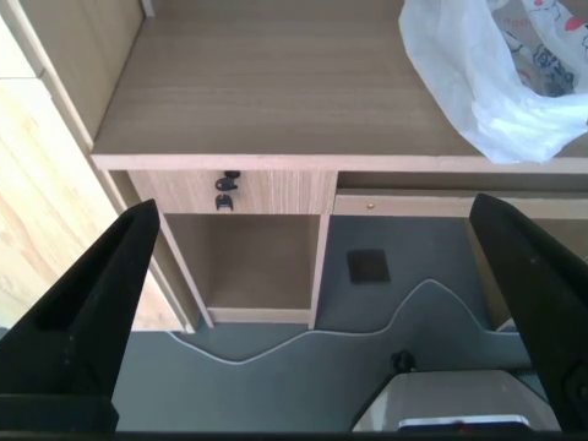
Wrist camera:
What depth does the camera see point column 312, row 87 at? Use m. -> 0.59 m
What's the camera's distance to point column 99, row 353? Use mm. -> 88 mm
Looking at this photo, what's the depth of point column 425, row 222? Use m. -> 1.32 m
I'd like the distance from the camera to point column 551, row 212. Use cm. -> 64 cm
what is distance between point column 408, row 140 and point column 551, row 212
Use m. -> 0.28 m
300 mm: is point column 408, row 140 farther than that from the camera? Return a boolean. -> true
